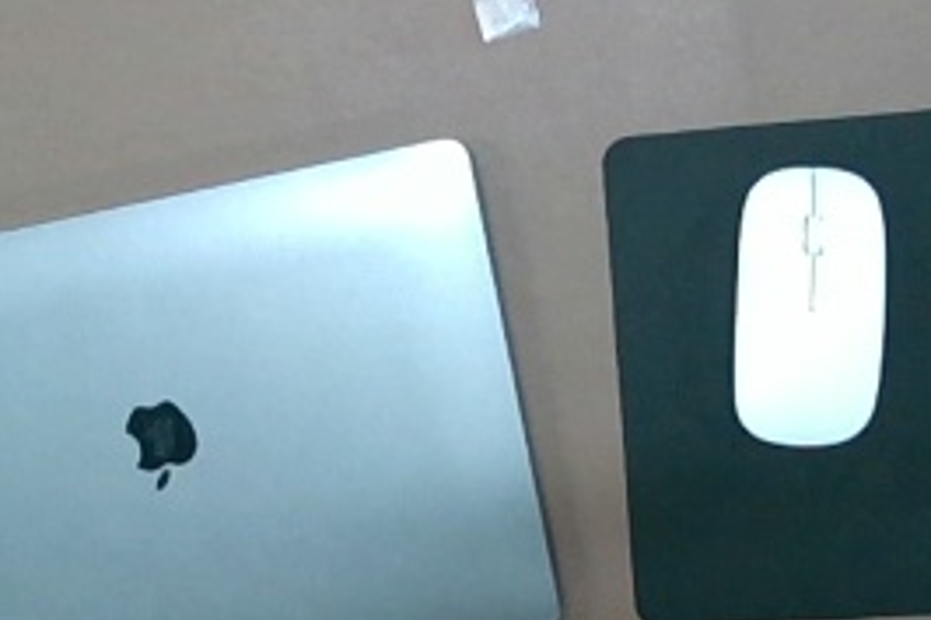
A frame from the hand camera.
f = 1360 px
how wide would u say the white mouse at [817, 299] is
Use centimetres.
Width-wise, the white mouse at [817, 299] comes in at 5.9 centimetres.
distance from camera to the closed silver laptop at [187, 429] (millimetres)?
In this image, the depth of the closed silver laptop at [187, 429] is roughly 578 millimetres.
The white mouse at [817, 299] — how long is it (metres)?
Physically, the white mouse at [817, 299] is about 0.114 metres in length.
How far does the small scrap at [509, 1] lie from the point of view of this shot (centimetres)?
The range from the camera to the small scrap at [509, 1] is 55.8 centimetres.
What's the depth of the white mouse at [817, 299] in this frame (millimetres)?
The distance between the lens and the white mouse at [817, 299] is 554 millimetres.
